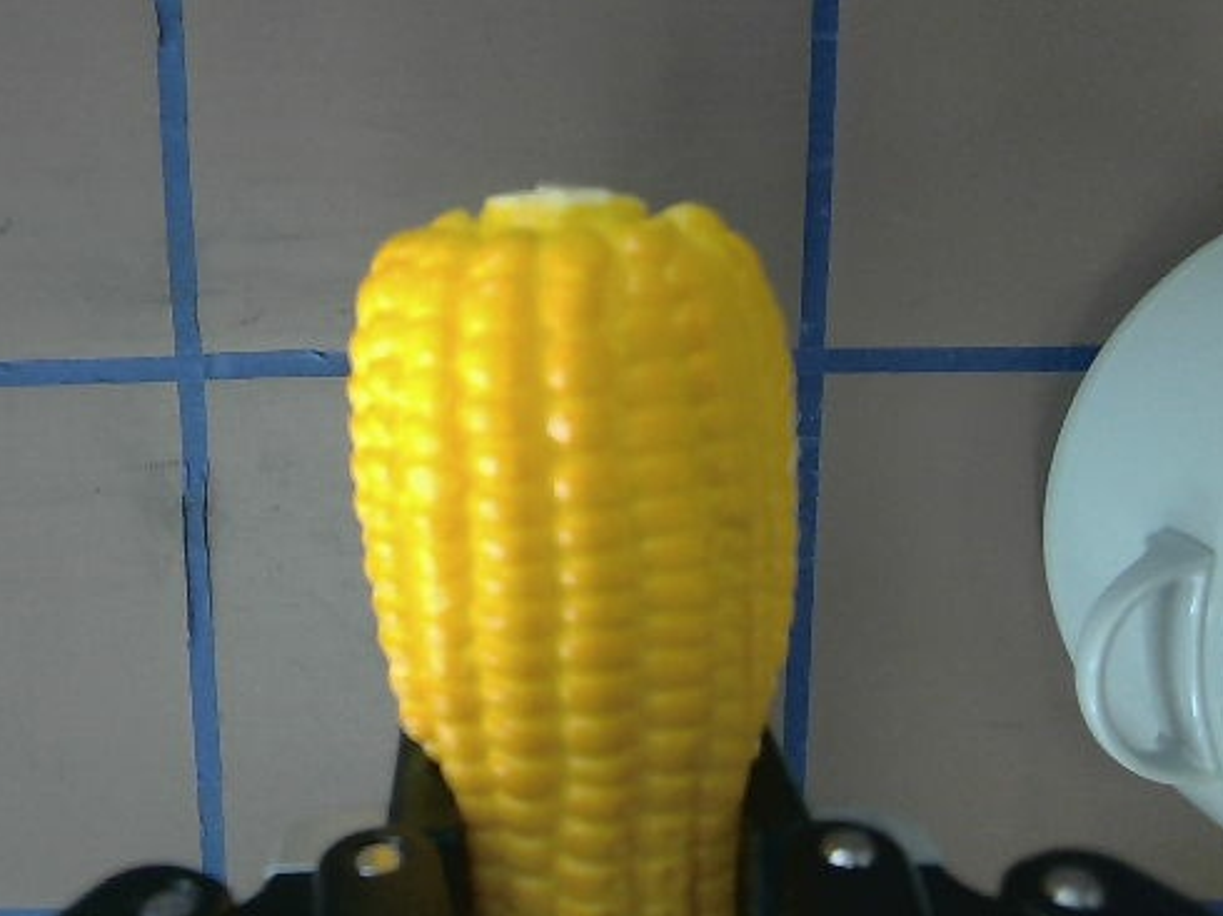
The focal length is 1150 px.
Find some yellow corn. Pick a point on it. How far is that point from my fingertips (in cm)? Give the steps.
Where the fingertips would meet: at (575, 755), depth ~ 16.0 cm
Yellow corn: at (570, 385), depth ~ 11.4 cm
Ahead = object depth - fingertip depth = 11.4 - 16.0 = -4.6 cm
Right of the fingertips ~ -0.4 cm
Down from the fingertips ~ -5.3 cm
Straight-line distance = sqrt(ahead**2 + right**2 + down**2) = sqrt((-4.6)**2 + (-0.4)**2 + (-5.3)**2) = 7.0 cm
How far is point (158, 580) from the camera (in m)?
0.459
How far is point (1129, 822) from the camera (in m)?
0.474
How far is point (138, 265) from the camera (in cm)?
43.8
